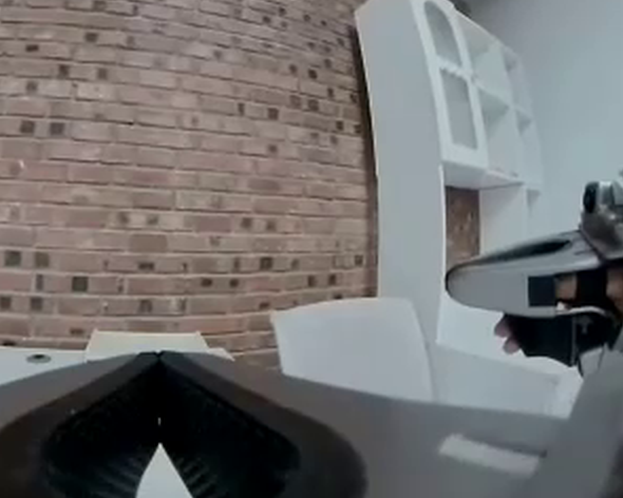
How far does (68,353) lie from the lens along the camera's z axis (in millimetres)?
601

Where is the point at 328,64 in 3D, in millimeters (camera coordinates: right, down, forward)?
(107, -676, 1140)

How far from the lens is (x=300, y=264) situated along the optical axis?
3.488ft

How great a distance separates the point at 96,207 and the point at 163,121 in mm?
311

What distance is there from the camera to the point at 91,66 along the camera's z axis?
624 mm

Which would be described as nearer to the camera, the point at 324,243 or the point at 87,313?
the point at 87,313

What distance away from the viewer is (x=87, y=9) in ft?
1.955

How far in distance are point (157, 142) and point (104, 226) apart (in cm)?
27.6

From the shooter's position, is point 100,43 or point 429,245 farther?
point 429,245

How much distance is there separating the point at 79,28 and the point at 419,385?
135.5 cm

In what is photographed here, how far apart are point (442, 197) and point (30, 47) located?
4.088 ft

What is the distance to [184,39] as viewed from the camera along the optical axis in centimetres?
79.1

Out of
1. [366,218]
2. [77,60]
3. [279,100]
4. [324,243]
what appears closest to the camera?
[77,60]

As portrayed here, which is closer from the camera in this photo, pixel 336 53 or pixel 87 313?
pixel 87 313

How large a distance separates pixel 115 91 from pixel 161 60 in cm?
17.9

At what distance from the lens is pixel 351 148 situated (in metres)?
1.196

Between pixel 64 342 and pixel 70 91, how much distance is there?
0.683 meters

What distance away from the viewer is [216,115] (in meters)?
0.863

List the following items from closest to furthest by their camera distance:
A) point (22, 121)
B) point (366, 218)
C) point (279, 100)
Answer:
point (22, 121) < point (279, 100) < point (366, 218)

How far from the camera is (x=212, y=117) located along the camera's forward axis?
2.804ft

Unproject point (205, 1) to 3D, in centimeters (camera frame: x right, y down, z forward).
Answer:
(-27.1, -81.3, 83.0)

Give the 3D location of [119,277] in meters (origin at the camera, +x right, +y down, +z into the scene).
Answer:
(-0.472, 0.088, 0.713)

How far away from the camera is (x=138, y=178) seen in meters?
0.728
